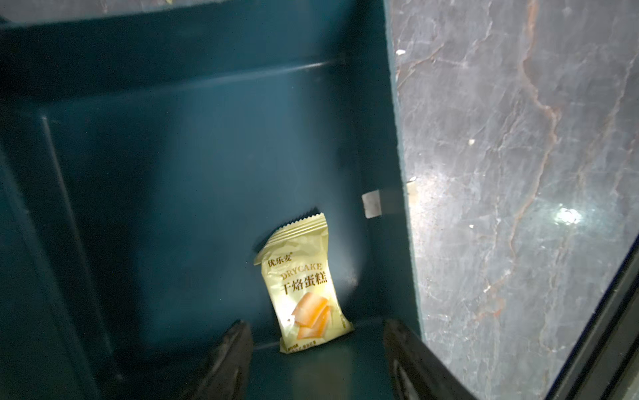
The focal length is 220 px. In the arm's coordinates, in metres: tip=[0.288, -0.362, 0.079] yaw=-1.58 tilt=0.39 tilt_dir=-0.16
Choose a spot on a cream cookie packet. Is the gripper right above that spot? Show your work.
Cream cookie packet: pixel (304, 287)
Going straight down, the gripper lands at: (312, 275)
Offset right in the image ≈ -0.005 m
Offset up in the image ≈ -0.008 m
Image right, in the arm's axes = (cos(yaw), sin(yaw)) = (cos(-1.58), sin(-1.58)) = (-0.009, -1.000)
Image up, in the arm's axes = (-sin(yaw), cos(yaw)) = (1.000, -0.009)
Move = offset right × image right + offset up × image up = -0.005 × (-0.009, -1.000) + (-0.008) × (1.000, -0.009) = (-0.008, 0.005) m
Target = tip + move = (0.288, -0.362) + (-0.008, 0.005) = (0.280, -0.357) m
Length of the move = √((-0.008)² + 0.005²) = 0.009 m
Lined up (within 0.02 m)? 0.009 < 0.02, so yes
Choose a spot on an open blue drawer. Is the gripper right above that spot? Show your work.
Open blue drawer: pixel (173, 156)
Going straight down, the gripper lands at: (312, 275)
Offset right in the image ≈ -0.091 m
Offset up in the image ≈ 0.075 m
Image right, in the arm's axes = (cos(yaw), sin(yaw)) = (cos(-1.58), sin(-1.58)) = (-0.009, -1.000)
Image up, in the arm's axes = (-sin(yaw), cos(yaw)) = (1.000, -0.009)
Move = offset right × image right + offset up × image up = -0.091 × (-0.009, -1.000) + 0.075 × (1.000, -0.009) = (0.076, 0.090) m
Target = tip + move = (0.288, -0.362) + (0.076, 0.090) = (0.364, -0.272) m
Length of the move = √(0.076² + 0.090²) = 0.118 m
Lined up (within 0.02 m)? 0.118 ≥ 0.02, so no
